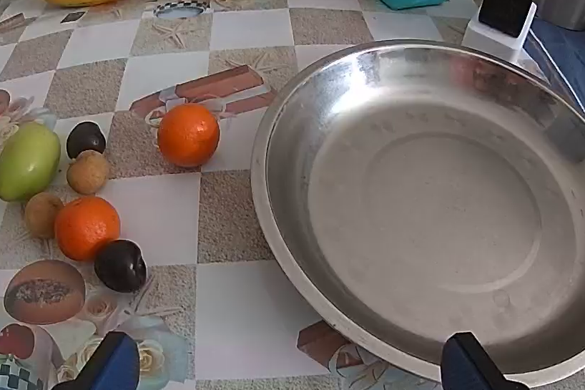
Turning the picture 90 degrees anticlockwise into portrait, which half would hold the orange at (187, 133), the bottom or top? Return JSON.
=> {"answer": "bottom"}
Pushing it away from the image centre, which direction does the round metal plate at (430, 195) go: right or left? Return JSON.
=> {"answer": "right"}
If a sorter got both items wrong, which would it have put in the 'large' bin: the round metal plate at (430, 195) or the orange at (187, 133)? Return JSON.
=> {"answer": "the orange"}
